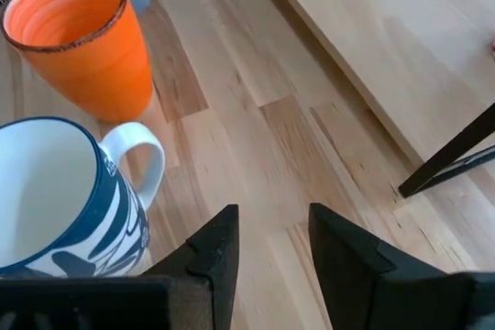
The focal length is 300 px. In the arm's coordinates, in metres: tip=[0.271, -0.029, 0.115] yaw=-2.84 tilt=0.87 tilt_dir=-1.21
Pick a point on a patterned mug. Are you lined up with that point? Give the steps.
Patterned mug: at (32, 198)
Going straight down, the gripper lands at: (275, 274)
Offset right in the picture ≈ -0.145 m
Offset up in the picture ≈ 0.032 m
Picture right, in the arm's axes = (cos(yaw), sin(yaw)) = (cos(-2.84), sin(-2.84)) = (-0.955, -0.297)
Picture up, in the arm's axes = (-sin(yaw), cos(yaw)) = (0.297, -0.955)
Move = offset right × picture right + offset up × picture up = -0.145 × (-0.955, -0.297) + 0.032 × (0.297, -0.955) = (0.148, 0.013) m
New position = tip + move = (0.271, -0.029) + (0.148, 0.013) = (0.419, -0.016) m
Distance to move = √(0.148² + 0.013²) = 0.149 m
Lined up (within 0.02 m)? 0.149 ≥ 0.02, so no
